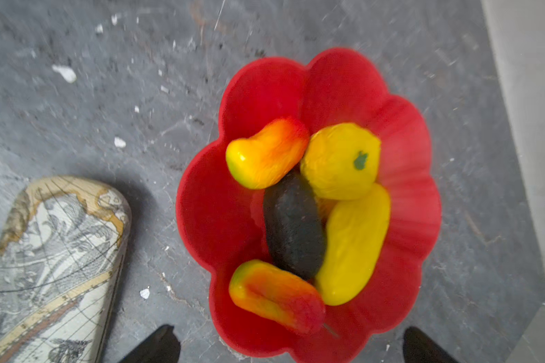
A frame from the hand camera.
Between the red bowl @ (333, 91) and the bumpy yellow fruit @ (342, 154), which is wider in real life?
the red bowl
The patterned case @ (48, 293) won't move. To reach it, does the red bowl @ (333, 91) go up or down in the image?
down
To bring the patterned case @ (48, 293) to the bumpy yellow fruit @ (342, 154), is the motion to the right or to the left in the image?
right
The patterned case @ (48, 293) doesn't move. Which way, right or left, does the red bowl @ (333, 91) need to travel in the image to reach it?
left
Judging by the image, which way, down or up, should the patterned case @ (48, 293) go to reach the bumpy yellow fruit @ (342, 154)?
up
